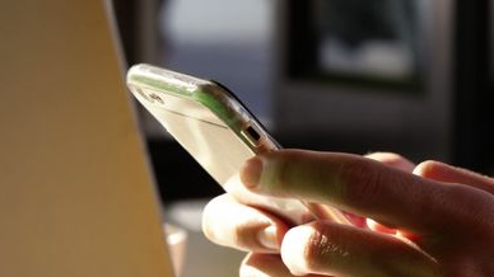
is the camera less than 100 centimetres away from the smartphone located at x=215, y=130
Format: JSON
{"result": true}
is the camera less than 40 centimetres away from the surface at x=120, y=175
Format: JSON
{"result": false}
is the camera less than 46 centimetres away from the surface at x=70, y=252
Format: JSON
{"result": false}
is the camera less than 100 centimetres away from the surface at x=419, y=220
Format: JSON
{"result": true}
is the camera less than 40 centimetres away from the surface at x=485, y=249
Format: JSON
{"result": false}
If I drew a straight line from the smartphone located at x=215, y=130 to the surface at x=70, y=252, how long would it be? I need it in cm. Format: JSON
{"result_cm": 7.5}
